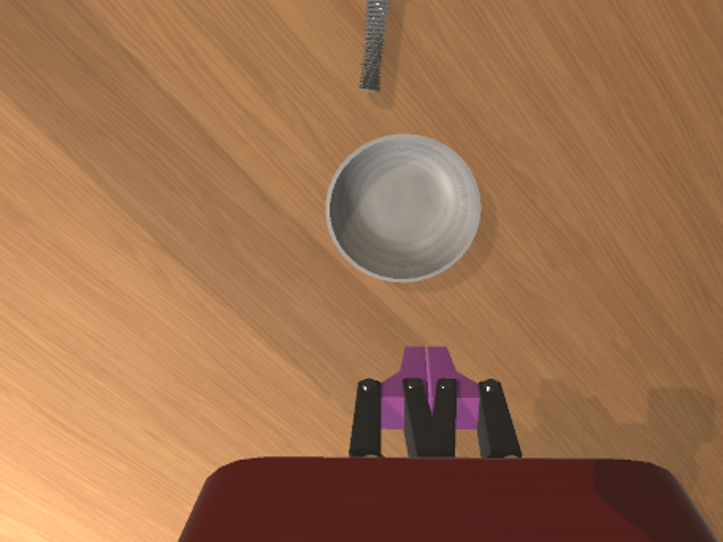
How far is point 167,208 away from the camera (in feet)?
1.204

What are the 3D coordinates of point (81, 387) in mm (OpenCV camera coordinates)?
(-251, 104, 446)

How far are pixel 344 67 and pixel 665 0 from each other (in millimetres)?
219

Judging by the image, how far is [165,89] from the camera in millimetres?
329

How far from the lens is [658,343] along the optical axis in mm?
399

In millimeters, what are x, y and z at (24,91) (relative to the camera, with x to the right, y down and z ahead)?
(-231, -125, 335)

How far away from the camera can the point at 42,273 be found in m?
0.397

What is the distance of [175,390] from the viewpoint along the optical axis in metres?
0.443

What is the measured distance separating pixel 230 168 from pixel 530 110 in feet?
0.735

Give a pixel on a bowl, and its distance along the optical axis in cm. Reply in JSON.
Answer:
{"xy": [403, 208], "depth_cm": 35.3}

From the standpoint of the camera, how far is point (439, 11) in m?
0.297

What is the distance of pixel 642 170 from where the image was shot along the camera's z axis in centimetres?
33.4

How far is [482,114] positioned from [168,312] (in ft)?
0.990

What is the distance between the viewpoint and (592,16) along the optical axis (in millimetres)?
292
